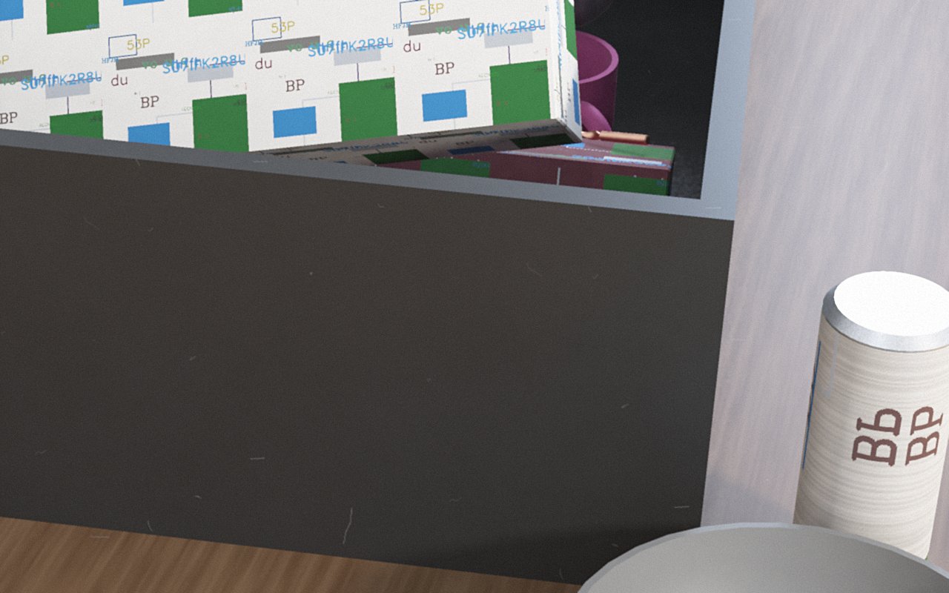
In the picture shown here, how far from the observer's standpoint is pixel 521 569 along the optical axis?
0.950m

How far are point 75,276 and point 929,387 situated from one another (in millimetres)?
320

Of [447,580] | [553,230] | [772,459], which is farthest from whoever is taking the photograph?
[772,459]

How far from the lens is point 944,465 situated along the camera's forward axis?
103.2 centimetres

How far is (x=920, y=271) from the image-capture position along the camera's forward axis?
3.849 feet

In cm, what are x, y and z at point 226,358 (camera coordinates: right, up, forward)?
(-9.4, -2.4, 91.9)

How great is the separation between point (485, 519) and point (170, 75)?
0.786 ft

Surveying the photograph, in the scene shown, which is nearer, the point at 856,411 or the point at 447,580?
the point at 856,411

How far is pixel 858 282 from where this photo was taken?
896 millimetres

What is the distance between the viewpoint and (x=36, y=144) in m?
0.886

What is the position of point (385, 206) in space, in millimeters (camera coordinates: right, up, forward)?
(-32, 33, 875)

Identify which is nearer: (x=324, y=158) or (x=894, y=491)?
(x=894, y=491)

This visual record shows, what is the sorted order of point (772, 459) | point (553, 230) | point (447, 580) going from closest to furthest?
point (553, 230) < point (447, 580) < point (772, 459)

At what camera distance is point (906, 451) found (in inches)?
34.91

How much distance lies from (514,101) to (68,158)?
0.646 feet

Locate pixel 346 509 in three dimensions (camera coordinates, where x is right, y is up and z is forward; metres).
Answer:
(-0.050, -0.084, 0.947)

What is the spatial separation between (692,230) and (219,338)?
0.612 feet

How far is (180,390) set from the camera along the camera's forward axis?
3.048 ft

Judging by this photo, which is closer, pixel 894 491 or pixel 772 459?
pixel 894 491

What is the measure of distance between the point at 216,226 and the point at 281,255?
1.02 inches

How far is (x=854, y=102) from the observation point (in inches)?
52.35

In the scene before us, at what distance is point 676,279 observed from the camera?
2.867ft

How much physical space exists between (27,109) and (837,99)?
0.492 metres
